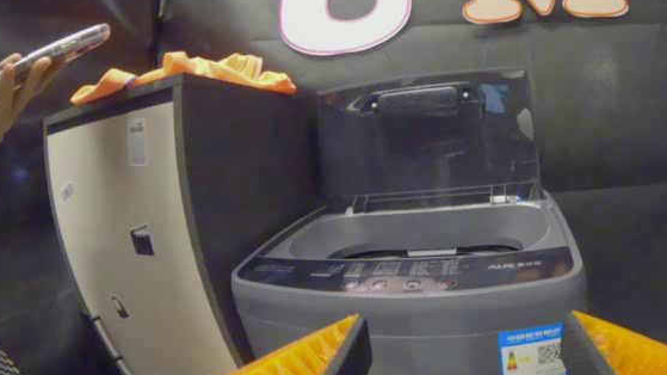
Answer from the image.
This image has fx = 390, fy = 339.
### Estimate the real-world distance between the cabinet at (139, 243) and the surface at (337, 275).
Approximately 26.0 centimetres.

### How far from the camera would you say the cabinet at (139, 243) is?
Approximately 45.1 centimetres.

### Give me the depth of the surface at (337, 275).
Approximately 40.5 centimetres.

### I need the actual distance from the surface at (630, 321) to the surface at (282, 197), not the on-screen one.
Approximately 78.8 centimetres.

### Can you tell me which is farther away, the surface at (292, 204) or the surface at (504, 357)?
The surface at (292, 204).

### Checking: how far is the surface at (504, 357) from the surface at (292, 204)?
Approximately 41.4 centimetres.

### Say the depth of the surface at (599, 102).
Approximately 57.3 centimetres.

